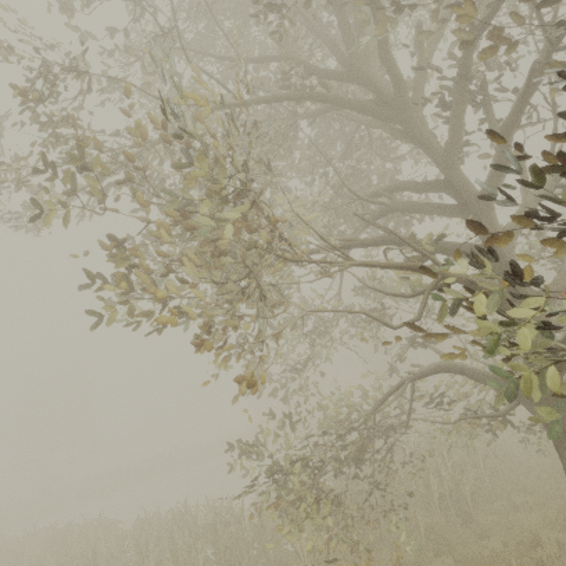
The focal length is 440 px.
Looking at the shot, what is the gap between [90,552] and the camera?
15.9 m

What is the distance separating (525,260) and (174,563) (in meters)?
13.3

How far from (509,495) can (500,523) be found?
5.15 ft

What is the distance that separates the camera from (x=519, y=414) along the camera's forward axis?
75.9 ft

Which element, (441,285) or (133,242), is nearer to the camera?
(441,285)

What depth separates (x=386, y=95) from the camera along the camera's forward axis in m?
7.63

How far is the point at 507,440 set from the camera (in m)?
18.0

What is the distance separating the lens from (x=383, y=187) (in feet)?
28.8

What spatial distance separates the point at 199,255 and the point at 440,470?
442 inches

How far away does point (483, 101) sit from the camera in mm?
6589

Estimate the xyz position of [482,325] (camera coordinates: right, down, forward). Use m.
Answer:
(1.29, 0.25, 2.95)

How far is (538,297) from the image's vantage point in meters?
2.95

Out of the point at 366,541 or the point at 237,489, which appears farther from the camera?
the point at 237,489

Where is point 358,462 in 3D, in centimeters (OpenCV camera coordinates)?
(157, 362, 977)

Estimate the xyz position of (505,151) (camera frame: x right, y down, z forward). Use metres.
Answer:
(1.31, -0.79, 2.54)

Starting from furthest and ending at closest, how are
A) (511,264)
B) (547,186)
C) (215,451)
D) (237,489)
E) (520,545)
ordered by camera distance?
(215,451)
(237,489)
(520,545)
(547,186)
(511,264)

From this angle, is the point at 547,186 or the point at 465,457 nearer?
the point at 547,186

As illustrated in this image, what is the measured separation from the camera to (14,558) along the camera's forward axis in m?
17.9

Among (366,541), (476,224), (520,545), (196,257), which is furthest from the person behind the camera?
(520,545)

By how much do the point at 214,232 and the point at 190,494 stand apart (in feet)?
105

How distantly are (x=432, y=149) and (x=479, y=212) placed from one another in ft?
4.35

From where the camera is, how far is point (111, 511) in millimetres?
34266
